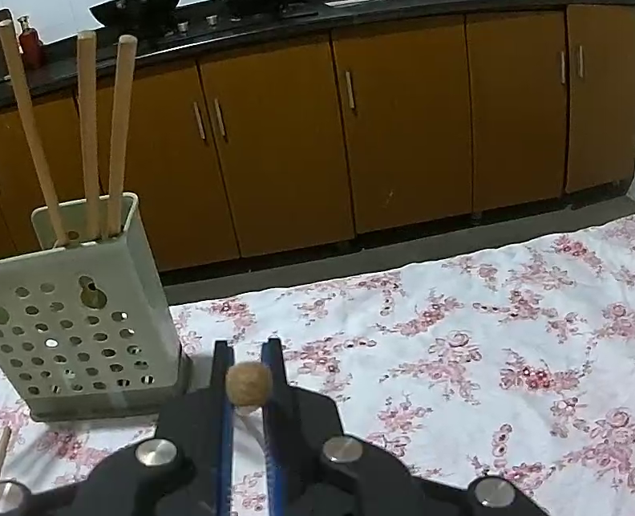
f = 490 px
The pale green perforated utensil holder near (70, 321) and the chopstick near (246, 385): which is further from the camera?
The pale green perforated utensil holder.
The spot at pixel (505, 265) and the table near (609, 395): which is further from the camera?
The spot at pixel (505, 265).
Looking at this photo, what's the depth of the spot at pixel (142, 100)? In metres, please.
Close to 1.297 metres.
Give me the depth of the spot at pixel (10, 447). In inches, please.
11.7 inches from the camera.
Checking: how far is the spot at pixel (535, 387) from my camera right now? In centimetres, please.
Roughly 31.0 centimetres from the viewpoint.
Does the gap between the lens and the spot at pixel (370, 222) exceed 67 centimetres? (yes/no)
Yes.
